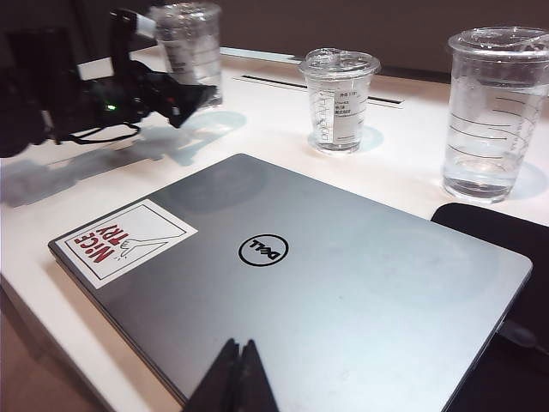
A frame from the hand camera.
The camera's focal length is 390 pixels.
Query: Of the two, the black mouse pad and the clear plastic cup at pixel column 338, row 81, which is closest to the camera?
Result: the black mouse pad
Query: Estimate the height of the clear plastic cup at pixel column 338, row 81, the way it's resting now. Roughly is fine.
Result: about 111 millimeters
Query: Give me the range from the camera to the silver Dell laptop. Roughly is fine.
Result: about 255 millimeters
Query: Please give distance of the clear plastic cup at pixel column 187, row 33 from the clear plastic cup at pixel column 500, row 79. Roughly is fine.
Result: about 336 millimeters
